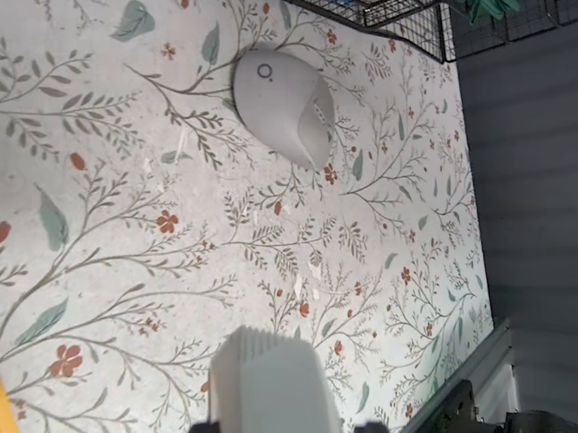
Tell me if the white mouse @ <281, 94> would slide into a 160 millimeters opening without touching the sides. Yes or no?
Yes

